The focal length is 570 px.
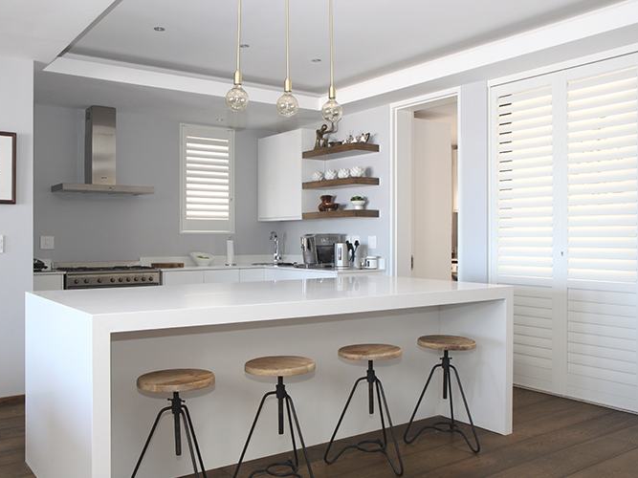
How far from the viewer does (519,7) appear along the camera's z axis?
11.4ft

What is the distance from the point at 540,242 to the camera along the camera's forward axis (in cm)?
414

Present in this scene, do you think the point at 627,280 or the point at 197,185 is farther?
the point at 197,185

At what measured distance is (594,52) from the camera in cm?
377

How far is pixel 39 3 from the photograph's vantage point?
291 cm

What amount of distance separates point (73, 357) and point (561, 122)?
11.4 feet

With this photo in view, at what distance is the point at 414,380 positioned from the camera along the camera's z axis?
11.6ft

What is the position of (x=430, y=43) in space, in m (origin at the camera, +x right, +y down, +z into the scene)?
(0.81, -1.42, 4.12)

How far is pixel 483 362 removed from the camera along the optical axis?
11.2 ft

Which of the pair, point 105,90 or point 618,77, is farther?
point 105,90

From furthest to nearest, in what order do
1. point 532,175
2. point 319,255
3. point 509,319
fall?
1. point 319,255
2. point 532,175
3. point 509,319

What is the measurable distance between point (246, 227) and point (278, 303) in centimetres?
418

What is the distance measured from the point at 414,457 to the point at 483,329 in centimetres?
89

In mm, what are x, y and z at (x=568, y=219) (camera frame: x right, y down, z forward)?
(1738, -137, 3961)

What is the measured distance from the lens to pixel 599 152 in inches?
149

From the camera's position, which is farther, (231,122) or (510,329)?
(231,122)

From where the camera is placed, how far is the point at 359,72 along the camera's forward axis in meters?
4.82

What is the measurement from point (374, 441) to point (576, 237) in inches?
80.2

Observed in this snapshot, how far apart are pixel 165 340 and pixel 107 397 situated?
65 centimetres

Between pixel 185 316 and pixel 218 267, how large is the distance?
3.56 meters

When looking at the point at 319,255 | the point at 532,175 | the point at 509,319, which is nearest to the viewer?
the point at 509,319

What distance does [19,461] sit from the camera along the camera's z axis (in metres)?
2.86

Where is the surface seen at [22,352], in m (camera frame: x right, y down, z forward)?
(-2.09, 0.80, 4.01)
